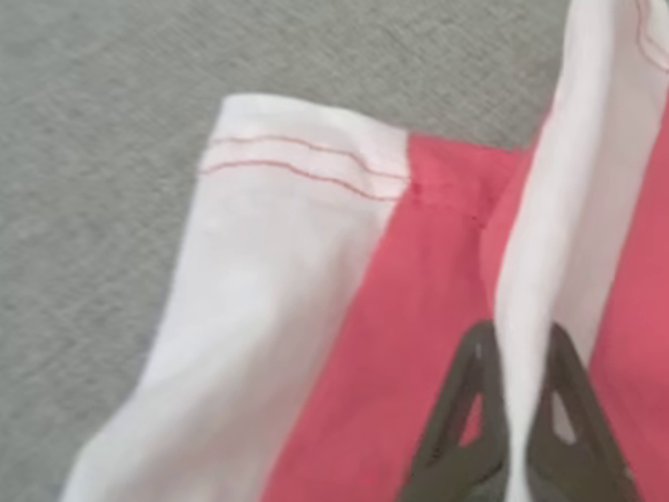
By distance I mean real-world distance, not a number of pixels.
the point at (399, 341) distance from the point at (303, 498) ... 2.6 cm
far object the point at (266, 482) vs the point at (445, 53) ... The point at (445, 53)
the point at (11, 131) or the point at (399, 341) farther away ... The point at (11, 131)
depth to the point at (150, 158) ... 14.7 cm
